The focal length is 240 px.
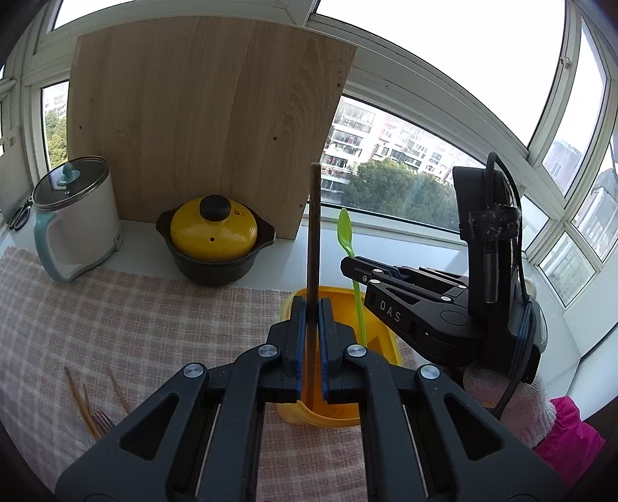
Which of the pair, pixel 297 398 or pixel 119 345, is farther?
pixel 119 345

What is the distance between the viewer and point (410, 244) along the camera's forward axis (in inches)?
26.21

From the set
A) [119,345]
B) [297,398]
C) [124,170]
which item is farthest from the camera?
[124,170]

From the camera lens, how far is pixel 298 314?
103 millimetres

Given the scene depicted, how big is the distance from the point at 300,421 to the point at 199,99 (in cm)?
47.4

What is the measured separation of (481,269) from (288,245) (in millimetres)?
429

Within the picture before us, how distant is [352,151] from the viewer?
1.742ft

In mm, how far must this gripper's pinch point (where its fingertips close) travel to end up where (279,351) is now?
52

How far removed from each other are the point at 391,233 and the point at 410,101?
38.3cm

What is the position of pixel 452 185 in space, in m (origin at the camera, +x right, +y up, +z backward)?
(0.449, 0.183, -0.637)

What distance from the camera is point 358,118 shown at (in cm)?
47.5

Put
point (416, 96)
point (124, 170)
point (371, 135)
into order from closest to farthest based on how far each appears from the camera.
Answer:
point (124, 170) < point (416, 96) < point (371, 135)

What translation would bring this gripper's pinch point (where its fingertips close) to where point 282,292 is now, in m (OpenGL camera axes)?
(-0.047, -0.048, -0.272)

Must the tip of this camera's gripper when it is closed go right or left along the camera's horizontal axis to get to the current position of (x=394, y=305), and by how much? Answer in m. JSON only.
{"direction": "right", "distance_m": 0.046}

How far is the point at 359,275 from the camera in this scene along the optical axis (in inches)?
7.82

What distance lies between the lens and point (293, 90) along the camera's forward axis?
1.087 ft

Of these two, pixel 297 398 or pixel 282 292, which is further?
pixel 282 292

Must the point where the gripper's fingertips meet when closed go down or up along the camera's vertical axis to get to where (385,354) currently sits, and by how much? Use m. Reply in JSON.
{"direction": "down", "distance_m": 0.084}

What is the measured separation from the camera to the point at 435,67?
0.39m

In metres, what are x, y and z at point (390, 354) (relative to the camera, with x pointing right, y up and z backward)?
(0.084, -0.115, -0.219)

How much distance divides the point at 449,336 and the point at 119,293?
16.62 inches

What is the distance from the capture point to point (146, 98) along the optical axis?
27.7 centimetres

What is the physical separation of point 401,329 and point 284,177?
1.212 ft

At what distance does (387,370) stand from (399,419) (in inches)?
0.83

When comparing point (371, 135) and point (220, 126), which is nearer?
point (220, 126)

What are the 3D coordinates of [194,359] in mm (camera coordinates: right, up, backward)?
(-157, -157, -269)

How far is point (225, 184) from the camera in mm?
413
